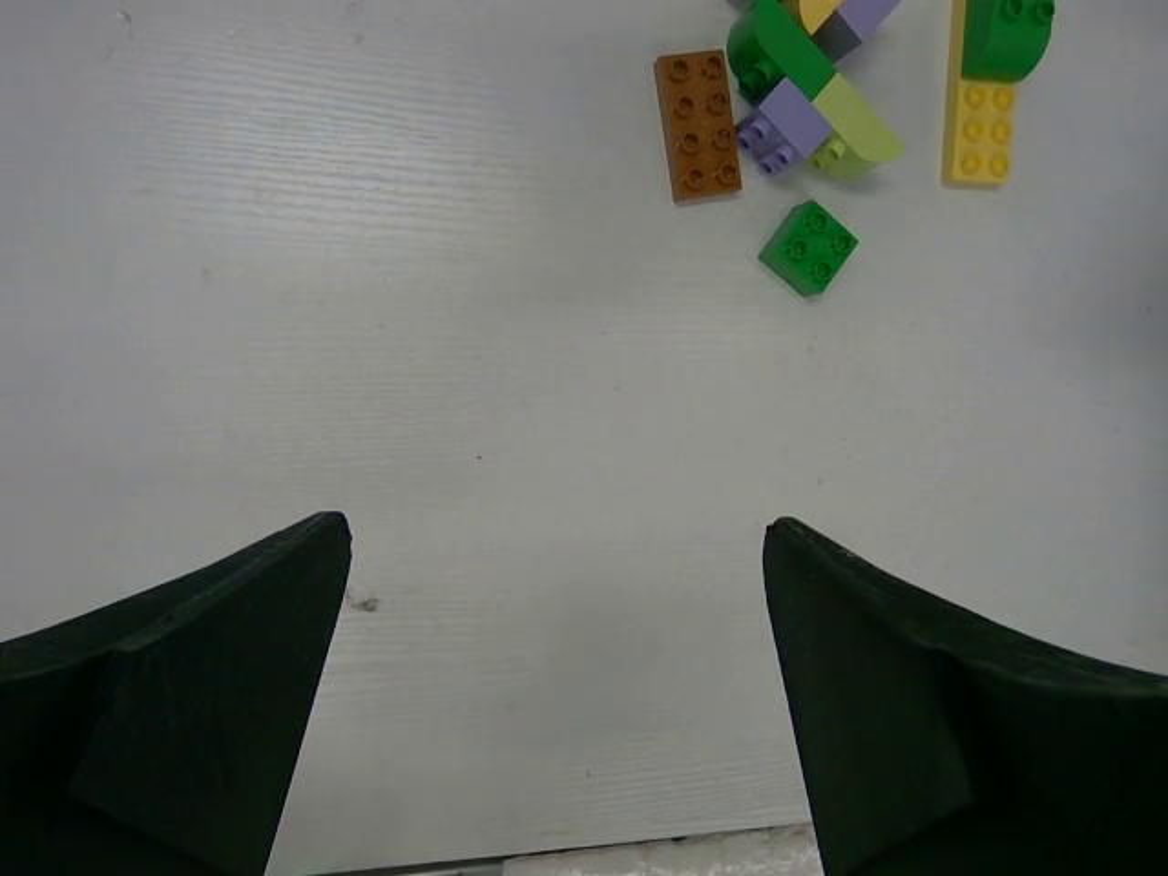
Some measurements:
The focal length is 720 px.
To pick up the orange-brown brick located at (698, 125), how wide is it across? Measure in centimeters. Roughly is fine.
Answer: About 3cm
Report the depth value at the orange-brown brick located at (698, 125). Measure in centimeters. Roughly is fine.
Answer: About 32cm
